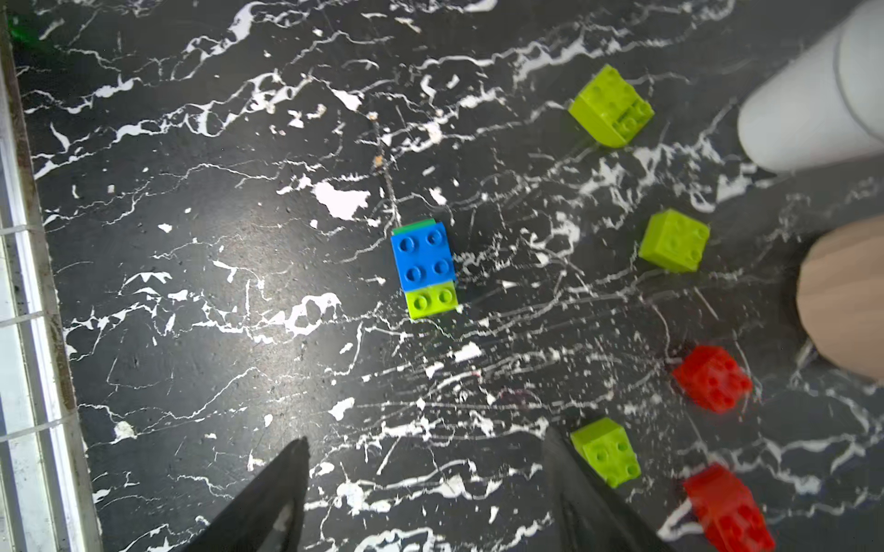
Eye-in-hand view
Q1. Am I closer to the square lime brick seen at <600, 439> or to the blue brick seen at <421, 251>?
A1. blue brick

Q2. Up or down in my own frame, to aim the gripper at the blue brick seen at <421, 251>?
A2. up

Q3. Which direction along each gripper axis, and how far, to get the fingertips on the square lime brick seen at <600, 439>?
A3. right: 11.7 cm; down: 10.1 cm; forward: 8.4 cm

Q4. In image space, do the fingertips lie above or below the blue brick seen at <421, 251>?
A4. below

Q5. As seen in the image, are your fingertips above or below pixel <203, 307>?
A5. below

